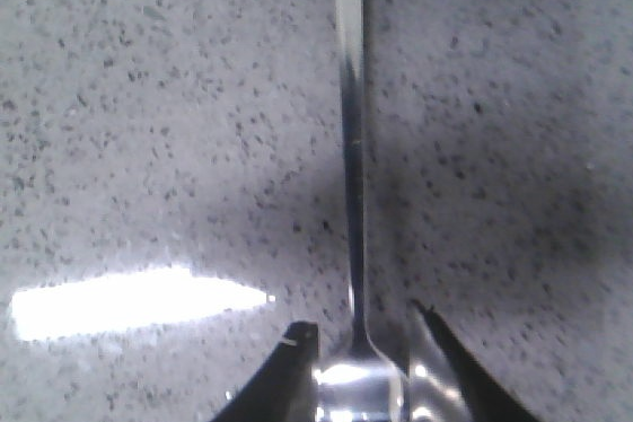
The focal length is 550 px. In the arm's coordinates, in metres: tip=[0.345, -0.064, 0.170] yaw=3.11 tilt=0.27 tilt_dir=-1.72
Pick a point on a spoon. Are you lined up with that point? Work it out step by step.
Spoon: pixel (362, 386)
Going straight down, the gripper lands at: (364, 292)
Gap right in the image ≈ -0.001 m
Gap up in the image ≈ -0.029 m
Image right, in the arm's axes = (cos(yaw), sin(yaw)) = (cos(3.11), sin(3.11)) = (-1.000, 0.032)
Image up, in the arm's axes = (-sin(yaw), cos(yaw)) = (-0.032, -1.000)
Move = gap right × image right + gap up × image up = -0.001 × (-1.000, 0.032) + (-0.029) × (-0.032, -1.000) = (0.002, 0.029) m
New position = tip + move = (0.345, -0.064) + (0.002, 0.029) = (0.347, -0.035) m
Distance to move = √(0.002² + 0.029²) = 0.029 m
Lined up (within 0.02 m)? 0.029 ≥ 0.02, so no
